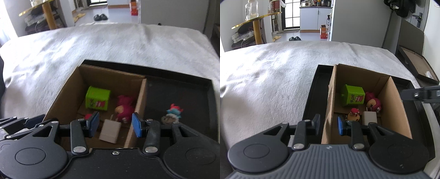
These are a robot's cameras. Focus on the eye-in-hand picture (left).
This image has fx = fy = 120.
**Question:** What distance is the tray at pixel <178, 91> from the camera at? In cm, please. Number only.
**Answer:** 30.2

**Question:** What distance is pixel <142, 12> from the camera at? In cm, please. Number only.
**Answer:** 130.2

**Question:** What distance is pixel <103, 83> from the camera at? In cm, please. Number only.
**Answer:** 27.9

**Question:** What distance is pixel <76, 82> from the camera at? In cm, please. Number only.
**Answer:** 27.3

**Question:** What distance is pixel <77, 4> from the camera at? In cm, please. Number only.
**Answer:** 259.0

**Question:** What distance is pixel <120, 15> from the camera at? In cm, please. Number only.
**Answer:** 196.7

